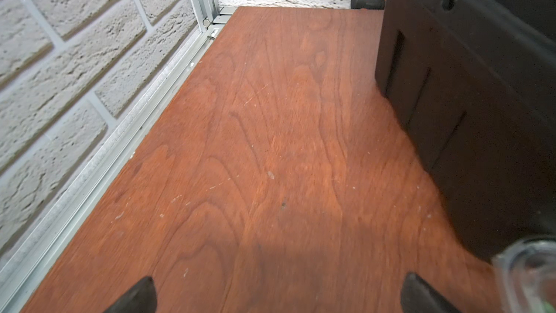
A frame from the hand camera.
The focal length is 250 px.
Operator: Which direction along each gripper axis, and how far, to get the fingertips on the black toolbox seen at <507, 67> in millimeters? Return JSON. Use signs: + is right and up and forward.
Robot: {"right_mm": 88, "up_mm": 67, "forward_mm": 36}
